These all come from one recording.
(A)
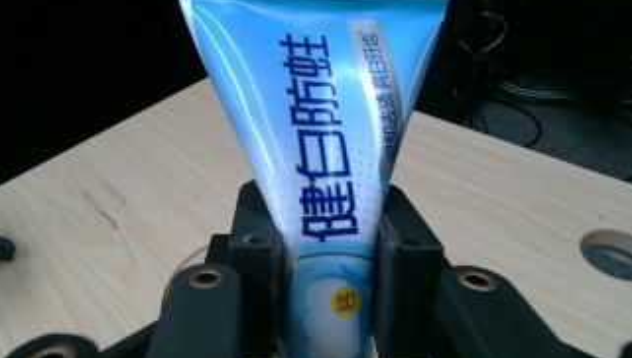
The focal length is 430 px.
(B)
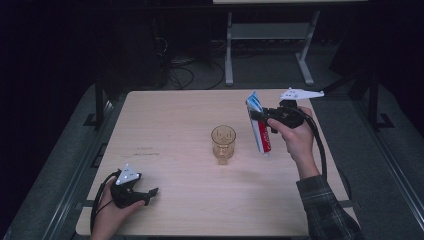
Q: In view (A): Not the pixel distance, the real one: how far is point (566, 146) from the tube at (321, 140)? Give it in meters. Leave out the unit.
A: 1.67
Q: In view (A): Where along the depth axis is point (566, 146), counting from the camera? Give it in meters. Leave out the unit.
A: 1.52
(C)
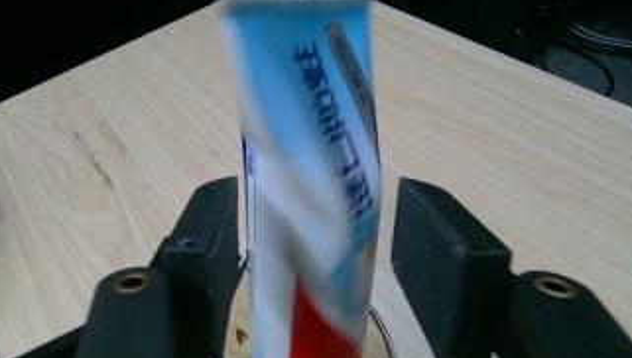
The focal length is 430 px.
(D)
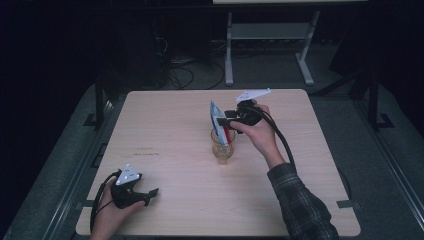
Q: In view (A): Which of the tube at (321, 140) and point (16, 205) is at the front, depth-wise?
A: tube at (321, 140)
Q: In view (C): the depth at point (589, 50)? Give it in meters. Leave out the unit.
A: 1.54
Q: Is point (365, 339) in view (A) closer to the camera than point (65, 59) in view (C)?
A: yep
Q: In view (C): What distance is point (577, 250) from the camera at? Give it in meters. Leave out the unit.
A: 0.26
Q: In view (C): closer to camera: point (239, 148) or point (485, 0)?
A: point (239, 148)
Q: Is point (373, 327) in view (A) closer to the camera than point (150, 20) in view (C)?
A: yep
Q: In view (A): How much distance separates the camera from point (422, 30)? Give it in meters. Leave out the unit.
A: 0.10
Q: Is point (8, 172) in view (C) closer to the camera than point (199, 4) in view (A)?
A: nope
